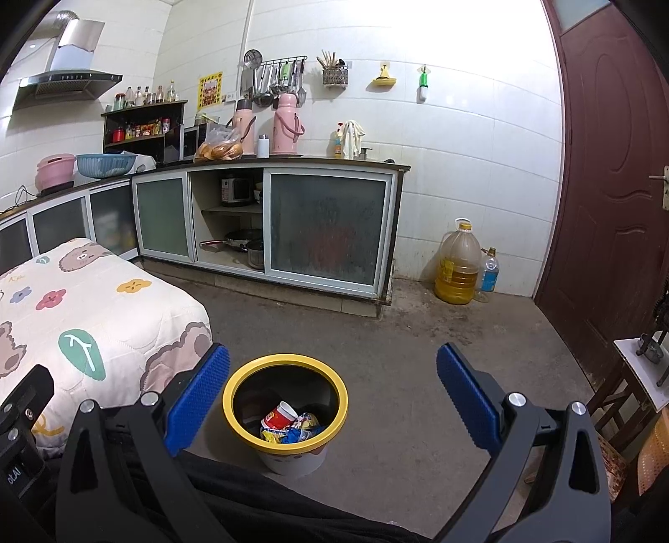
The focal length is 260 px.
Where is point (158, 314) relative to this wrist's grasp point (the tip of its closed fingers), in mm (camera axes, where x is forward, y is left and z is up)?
(184, 262, -26)

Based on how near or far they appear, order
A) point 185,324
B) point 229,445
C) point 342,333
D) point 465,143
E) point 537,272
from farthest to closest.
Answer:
1. point 537,272
2. point 465,143
3. point 342,333
4. point 229,445
5. point 185,324

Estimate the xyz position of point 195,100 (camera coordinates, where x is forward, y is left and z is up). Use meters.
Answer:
(1.559, 1.160, 1.429)

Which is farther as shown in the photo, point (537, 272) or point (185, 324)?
point (537, 272)

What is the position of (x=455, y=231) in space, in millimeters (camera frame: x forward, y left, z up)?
(1436, -734, 251)

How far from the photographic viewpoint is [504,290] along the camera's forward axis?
1.577 m

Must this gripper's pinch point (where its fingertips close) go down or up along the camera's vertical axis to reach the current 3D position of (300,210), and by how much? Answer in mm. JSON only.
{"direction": "up", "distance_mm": 324}

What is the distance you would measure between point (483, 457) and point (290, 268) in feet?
3.910

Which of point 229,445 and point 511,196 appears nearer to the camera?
point 229,445

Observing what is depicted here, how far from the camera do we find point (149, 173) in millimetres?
1270

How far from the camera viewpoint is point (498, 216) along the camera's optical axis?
1.411 m

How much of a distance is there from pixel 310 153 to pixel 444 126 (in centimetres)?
88.8

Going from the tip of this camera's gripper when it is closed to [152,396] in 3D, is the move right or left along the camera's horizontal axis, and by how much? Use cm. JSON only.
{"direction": "left", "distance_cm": 6.3}

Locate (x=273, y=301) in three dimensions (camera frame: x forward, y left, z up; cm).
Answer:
(136.5, 32.8, -15.9)

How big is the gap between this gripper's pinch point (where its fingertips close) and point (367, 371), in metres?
0.890

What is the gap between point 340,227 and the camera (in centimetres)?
115.9

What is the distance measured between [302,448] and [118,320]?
374 mm

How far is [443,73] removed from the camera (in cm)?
114.7

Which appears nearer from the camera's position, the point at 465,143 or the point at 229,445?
the point at 229,445

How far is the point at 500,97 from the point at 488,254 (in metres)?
1.062

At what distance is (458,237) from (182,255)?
170.4 centimetres

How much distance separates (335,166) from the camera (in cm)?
103.3

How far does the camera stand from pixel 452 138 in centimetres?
131.2

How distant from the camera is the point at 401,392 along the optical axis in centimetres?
84.0

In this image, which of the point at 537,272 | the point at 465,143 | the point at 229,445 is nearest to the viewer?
the point at 229,445

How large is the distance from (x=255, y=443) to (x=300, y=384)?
0.255 meters

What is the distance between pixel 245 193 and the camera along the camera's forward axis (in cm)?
151.4
